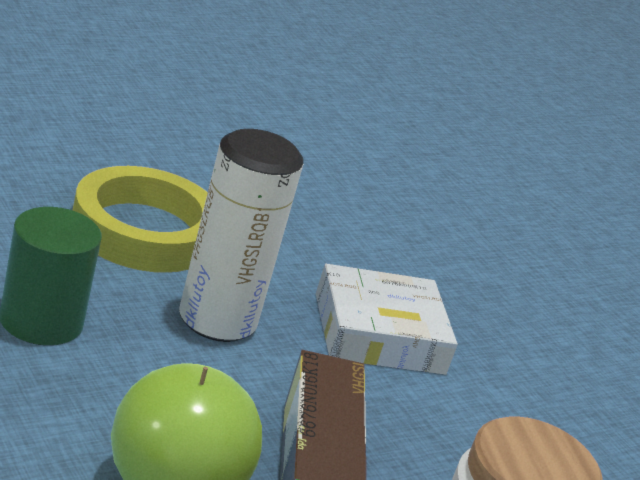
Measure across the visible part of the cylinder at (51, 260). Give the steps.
Actual size ≈ 8.4 cm
Edge pixels: (35, 343), (62, 208)
Apparent size = √((62 − 35)² + (343 − 208)²) = 138 px
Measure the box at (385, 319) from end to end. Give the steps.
Actual size ≈ 9.1 cm
Edge pixels: (319, 309), (451, 329)
Apparent size = √((451 − 319)² + (329 − 309)²) = 134 px
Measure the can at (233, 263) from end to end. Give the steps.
Actual size ≈ 14.0 cm
Edge pixels: (214, 340), (267, 131)
Apparent size = √((267 − 214)² + (340 − 131)²) = 216 px
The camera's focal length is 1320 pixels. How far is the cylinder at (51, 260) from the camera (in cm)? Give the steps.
Depth = focal length × actual size / apparent size = 1320 × 8.4 / 138 = 80.3 cm
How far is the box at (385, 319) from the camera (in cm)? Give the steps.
Depth = focal length × actual size / apparent size = 1320 × 9.1 / 134 = 89.6 cm
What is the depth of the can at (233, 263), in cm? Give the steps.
Depth = focal length × actual size / apparent size = 1320 × 14.0 / 216 = 85.6 cm
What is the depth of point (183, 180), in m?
0.98
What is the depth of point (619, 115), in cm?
140.0
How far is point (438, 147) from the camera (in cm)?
121.2
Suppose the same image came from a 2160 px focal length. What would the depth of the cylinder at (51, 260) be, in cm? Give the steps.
Depth = focal length × actual size / apparent size = 2160 × 8.4 / 138 = 131.5 cm
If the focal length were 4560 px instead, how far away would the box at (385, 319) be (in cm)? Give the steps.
Depth = focal length × actual size / apparent size = 4560 × 9.1 / 134 = 309.7 cm
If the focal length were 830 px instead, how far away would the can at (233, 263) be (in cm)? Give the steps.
Depth = focal length × actual size / apparent size = 830 × 14.0 / 216 = 53.8 cm
